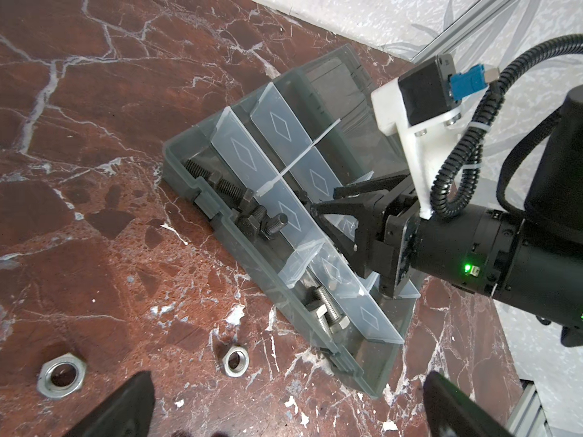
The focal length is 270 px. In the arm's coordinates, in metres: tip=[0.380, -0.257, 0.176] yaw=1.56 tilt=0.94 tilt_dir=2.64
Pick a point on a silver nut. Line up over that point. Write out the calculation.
Silver nut: pixel (61, 373)
Spot straight below the gripper: (182, 359)
Offset right in the image: about -0.077 m
Offset up in the image: about -0.005 m
Image right, in the arm's axes = (cos(yaw), sin(yaw)) = (cos(1.56), sin(1.56)) = (0.011, 1.000)
Image up, in the arm's axes = (-sin(yaw), cos(yaw)) = (-1.000, 0.011)
Move = offset right * image right + offset up * image up = -0.077 * (0.011, 1.000) + (-0.005) * (-1.000, 0.011) = (0.004, -0.077) m
New position = tip + move = (0.380, -0.257) + (0.004, -0.077) = (0.384, -0.334) m
Distance to move = sqrt(0.004^2 + (-0.077)^2) = 0.077 m
Lined up before moving (within 0.02 m)? 0.077 >= 0.02, so no
